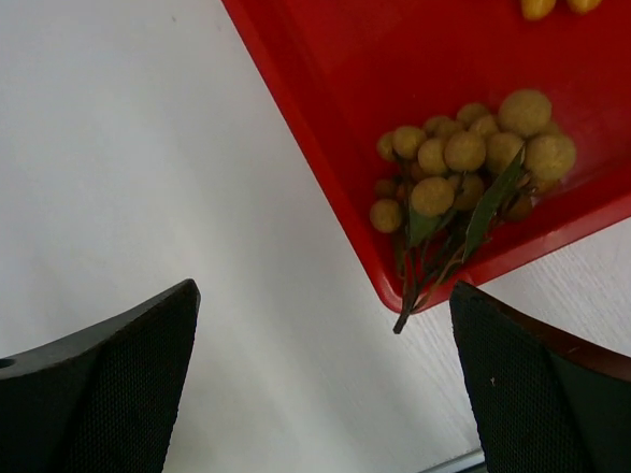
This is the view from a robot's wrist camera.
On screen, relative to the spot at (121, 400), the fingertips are higher.
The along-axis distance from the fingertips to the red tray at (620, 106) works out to 18.5 centimetres.
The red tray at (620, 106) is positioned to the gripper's right.
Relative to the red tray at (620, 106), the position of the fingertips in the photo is lower.
